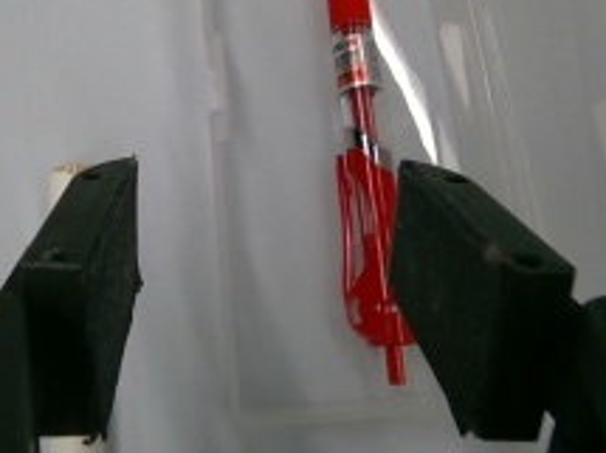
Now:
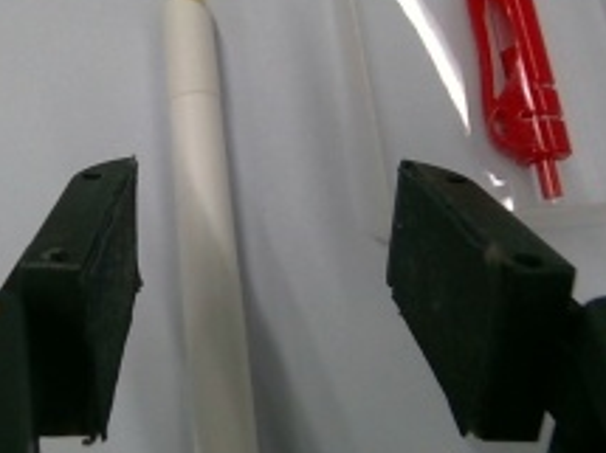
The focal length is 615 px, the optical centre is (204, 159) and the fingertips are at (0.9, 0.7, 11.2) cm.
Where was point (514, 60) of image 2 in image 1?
[374, 245]
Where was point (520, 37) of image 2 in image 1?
[380, 223]
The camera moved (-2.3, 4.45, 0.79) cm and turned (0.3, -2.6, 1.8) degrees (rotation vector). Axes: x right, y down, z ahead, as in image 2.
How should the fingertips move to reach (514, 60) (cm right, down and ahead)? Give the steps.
In image 1: (374, 245)
Lens distortion: small
Corrected for the turn = (374, 245) rotated by (-0.3, 2.6, -1.8) degrees = (407, 244)
Shift in y = 244 − 60 = 184 px
Pixels from centre = 244 − 159 = 85 px
Depth = (focal length × move down − pixels from centre × move ahead) / shift = (615 × 4.45 − 85 × 0.79) / 184 = (2736.75 − 67.15) / 184 = 2669.6 / 184 = 14.5 cm
Right of the camera = (x − centre x) × depth / focal length = (514 − 204) × 14.5 / 615 = 7.3 cm
Down from the camera = (y − centre y) × depth / focal length = (60 − 159) × 14.5 / 615 = -2.3 cm
Offset = (right, down, depth) − fingertips = (7.3, -2.3, 14.5) − (0.9, 0.7, 11.2) = (6.4, -3.0, 3.3) cm
Would the fingertips close on that exact spot? no
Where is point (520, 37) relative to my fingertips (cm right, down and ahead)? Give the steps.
In image 1: (380, 223)
Lens distortion: small
Corrected for the turn = (380, 223) rotated by (-0.3, 2.6, -1.8) degrees = (413, 221)
Shift in y = 221 − 37 = 184 px
Pixels from centre = 221 − 159 = 62 px
Depth = (focal length × move down − pixels from centre × move ahead) / shift = (615 × 4.45 − 62 × 0.79) / 184 = (2736.75 − 48.98) / 184 = 2687.77 / 184 = 14.6 cm
Right of the camera = (x − centre x) × depth / focal length = (520 − 204) × 14.6 / 615 = 7.5 cm
Down from the camera = (y − centre y) × depth / focal length = (37 − 159) × 14.6 / 615 = -2.9 cm
Offset = (right, down, depth) − fingertips = (7.5, -2.9, 14.6) − (0.9, 0.7, 11.2) = (6.6, -3.6, 3.4) cm
Would the fingertips close on that exact spot? no
